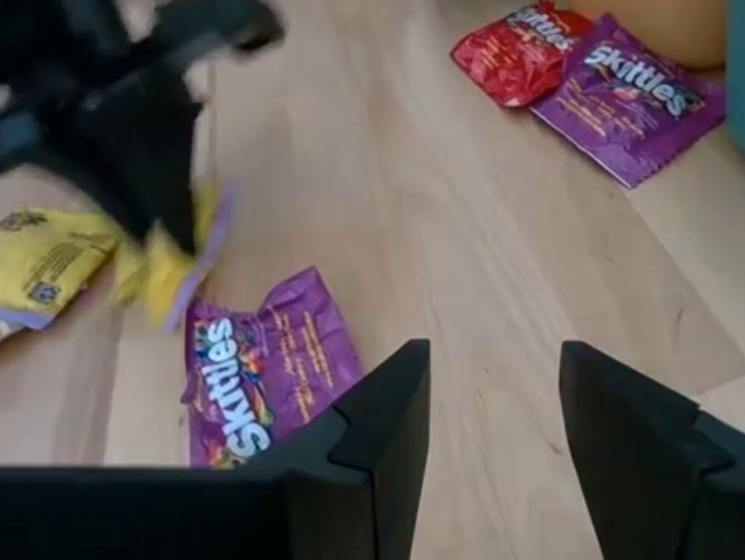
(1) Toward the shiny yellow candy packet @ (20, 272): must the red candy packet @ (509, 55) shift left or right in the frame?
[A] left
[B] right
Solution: [A] left
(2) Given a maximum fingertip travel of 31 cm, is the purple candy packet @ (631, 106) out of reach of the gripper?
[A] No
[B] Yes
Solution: [A] No
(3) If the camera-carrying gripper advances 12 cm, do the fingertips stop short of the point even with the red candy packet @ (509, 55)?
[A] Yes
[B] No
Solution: [A] Yes
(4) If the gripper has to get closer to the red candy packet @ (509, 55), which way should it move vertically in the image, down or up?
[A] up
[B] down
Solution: [A] up
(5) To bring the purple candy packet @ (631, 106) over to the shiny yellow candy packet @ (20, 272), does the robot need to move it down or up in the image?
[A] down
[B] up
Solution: [A] down
